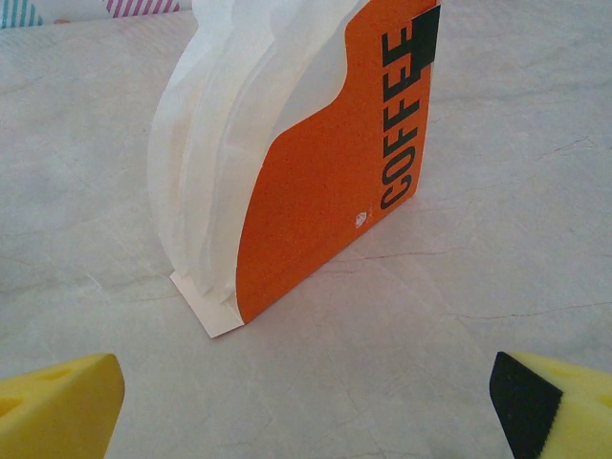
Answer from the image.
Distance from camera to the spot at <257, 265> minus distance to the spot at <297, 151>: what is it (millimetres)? 21 millimetres
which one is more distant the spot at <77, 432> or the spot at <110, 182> The spot at <110, 182>
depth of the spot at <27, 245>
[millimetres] 220 millimetres
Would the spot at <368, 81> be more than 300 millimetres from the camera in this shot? No
